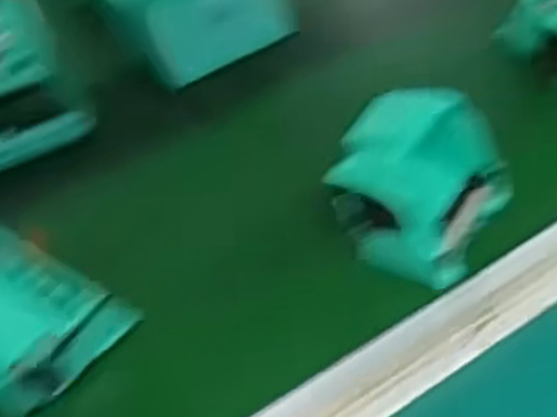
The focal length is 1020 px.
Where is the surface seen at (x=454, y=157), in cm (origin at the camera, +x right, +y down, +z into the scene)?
(8.8, -2.6, 50.5)

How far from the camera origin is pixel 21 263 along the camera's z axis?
469 millimetres

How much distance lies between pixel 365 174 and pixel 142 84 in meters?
0.177

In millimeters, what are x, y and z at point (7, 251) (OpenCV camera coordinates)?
(-121, 20, 473)

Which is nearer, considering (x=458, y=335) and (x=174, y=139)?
(x=458, y=335)

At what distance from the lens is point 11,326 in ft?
1.457

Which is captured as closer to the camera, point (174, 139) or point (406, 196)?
point (406, 196)

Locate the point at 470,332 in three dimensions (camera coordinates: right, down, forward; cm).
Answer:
(9.3, 6.0, 48.3)

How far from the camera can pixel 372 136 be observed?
1.608 feet

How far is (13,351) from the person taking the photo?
0.434 metres

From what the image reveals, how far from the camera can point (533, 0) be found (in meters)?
0.587

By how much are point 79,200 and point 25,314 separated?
0.532 ft

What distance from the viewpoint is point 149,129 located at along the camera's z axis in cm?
60.5

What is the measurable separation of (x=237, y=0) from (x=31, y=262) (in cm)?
19.3

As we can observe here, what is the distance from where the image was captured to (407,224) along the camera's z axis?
47.9 cm

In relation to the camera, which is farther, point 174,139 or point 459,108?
point 174,139

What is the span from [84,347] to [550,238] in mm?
235

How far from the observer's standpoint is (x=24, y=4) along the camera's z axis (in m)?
0.601

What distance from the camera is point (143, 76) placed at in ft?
1.966

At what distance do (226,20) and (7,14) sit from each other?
0.131 metres

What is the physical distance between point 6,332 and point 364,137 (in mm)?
185
